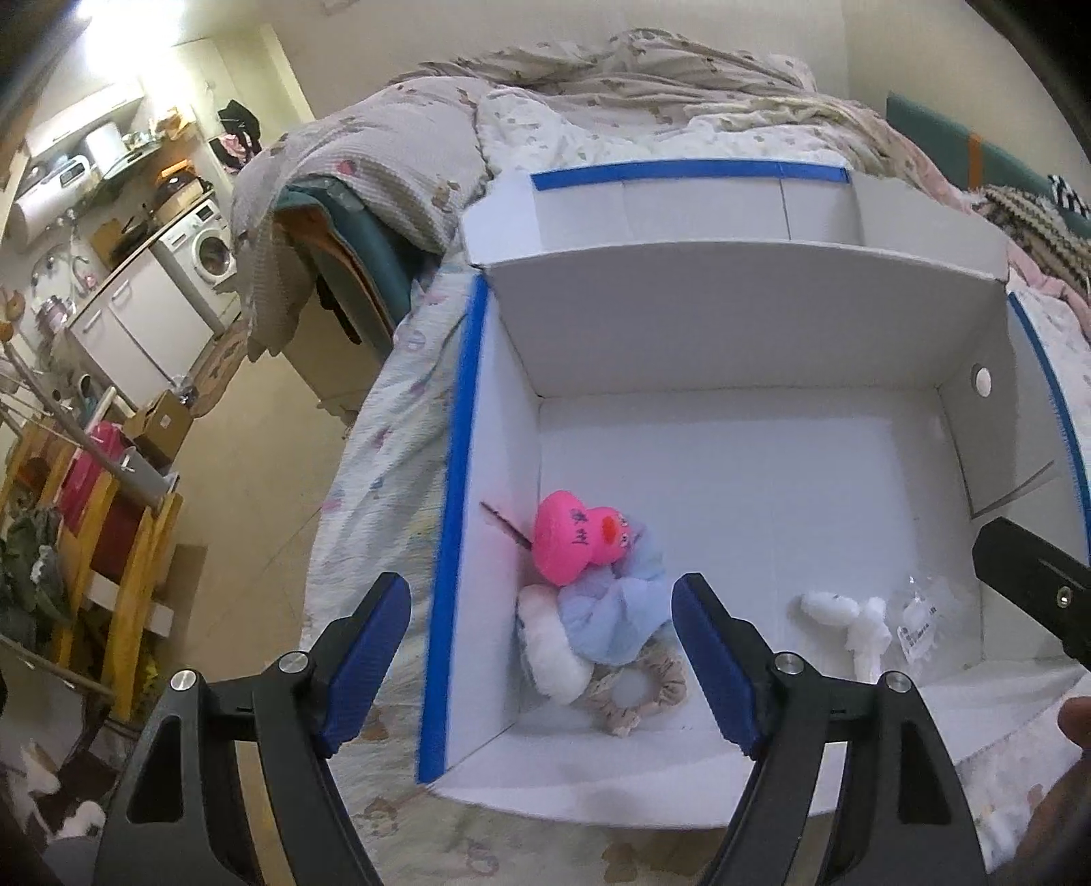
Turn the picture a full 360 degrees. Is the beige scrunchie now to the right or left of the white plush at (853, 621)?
left

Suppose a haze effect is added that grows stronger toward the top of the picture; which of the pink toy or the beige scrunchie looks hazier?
the pink toy

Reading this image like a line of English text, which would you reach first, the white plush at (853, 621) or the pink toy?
the pink toy

